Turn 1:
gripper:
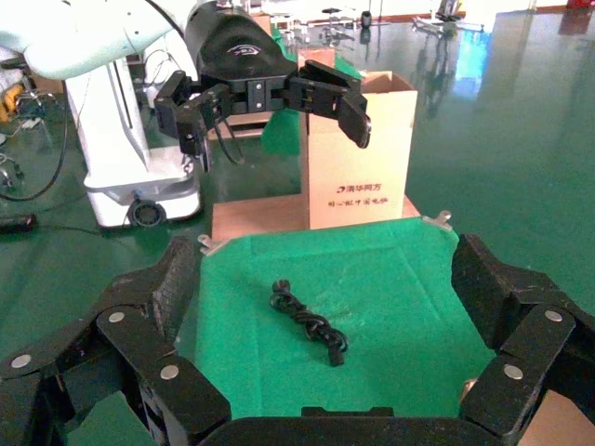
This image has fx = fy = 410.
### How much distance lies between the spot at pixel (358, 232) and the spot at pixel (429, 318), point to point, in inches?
~10.1 inches

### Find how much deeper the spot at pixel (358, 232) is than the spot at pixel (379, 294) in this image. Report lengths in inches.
That's about 5.5 inches.

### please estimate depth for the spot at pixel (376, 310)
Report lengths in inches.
28.7 inches from the camera.

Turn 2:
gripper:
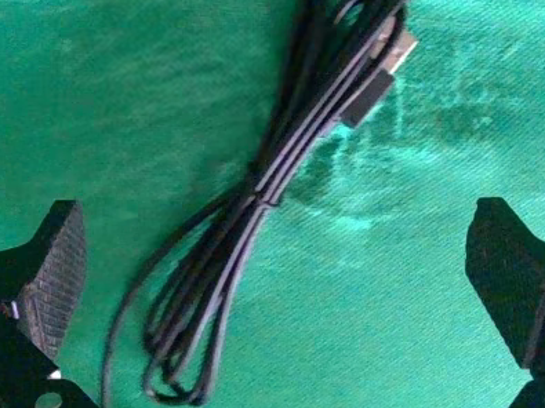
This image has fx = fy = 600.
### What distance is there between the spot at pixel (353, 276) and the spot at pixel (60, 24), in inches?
Estimated: 4.9 inches.

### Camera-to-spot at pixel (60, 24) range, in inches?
Roughly 6.7 inches from the viewpoint.

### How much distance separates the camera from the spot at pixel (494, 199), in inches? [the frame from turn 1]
It's roughly 44.1 inches from the lens.

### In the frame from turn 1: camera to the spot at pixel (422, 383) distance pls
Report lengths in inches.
About 24.3 inches from the camera.

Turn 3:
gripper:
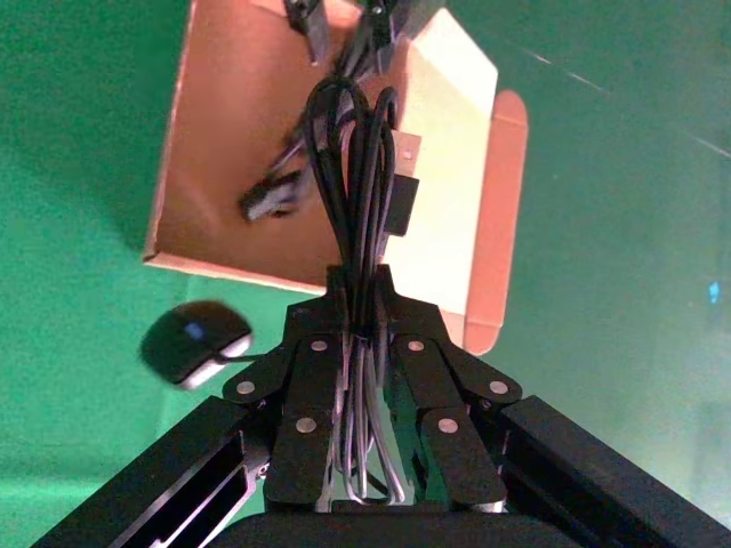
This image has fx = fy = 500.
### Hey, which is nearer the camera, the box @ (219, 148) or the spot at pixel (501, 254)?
The box @ (219, 148), I think.

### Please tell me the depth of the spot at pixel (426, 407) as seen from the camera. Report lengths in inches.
It's 3.7 inches away.

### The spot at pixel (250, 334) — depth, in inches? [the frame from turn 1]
Maybe 27.7 inches.

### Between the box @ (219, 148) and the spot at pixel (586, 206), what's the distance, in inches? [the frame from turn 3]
Straight line: 19.4 inches.

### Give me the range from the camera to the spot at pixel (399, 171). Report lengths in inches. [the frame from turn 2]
About 7.9 inches from the camera.

